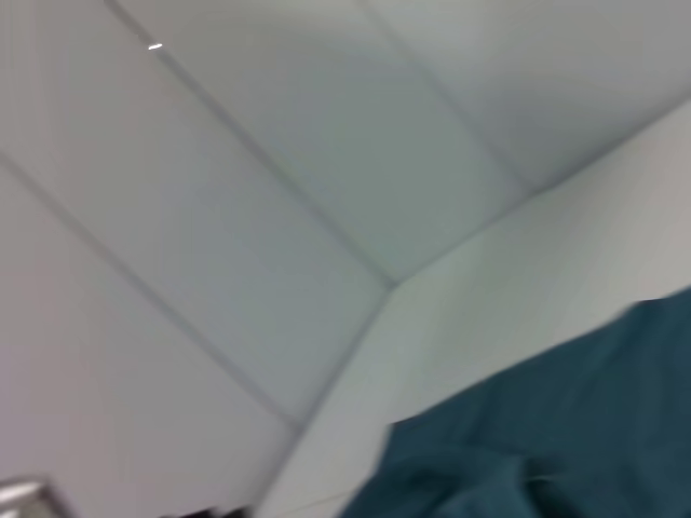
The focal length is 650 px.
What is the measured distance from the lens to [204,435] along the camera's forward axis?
106.5 cm

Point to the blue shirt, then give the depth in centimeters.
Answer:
(563, 433), 57.1 centimeters

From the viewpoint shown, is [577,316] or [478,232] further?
[478,232]

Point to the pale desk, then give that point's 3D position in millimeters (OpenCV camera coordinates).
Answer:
(506, 270), at (233, 13, 984)

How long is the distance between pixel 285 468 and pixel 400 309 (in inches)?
14.43

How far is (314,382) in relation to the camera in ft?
3.949

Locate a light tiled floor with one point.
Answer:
(216, 162)

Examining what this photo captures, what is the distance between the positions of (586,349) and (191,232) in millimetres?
736

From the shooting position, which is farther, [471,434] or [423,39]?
[423,39]

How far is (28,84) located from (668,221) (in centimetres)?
97.3

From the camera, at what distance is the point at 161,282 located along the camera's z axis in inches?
43.29

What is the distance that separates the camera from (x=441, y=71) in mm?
1077

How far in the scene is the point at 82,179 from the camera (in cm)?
107.8

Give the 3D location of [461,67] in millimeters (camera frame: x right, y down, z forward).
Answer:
(178, -314, 1061)

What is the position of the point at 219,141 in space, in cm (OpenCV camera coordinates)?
(-25.1, -22.9, 124.7)

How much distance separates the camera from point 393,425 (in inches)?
34.19

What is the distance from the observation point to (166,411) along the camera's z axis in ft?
3.426

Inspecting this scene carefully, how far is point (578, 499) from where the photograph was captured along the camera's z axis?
49.0 cm

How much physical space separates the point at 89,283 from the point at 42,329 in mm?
98

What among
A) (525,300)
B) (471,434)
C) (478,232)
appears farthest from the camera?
(478,232)
